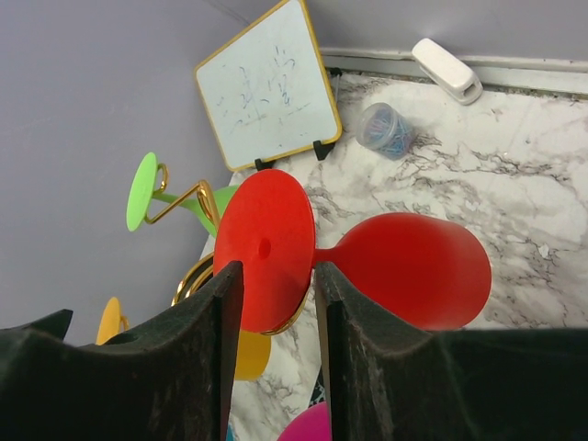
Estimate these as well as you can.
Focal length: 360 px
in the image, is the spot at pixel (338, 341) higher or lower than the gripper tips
lower
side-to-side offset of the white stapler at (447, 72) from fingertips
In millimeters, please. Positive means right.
187
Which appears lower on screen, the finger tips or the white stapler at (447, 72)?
the finger tips
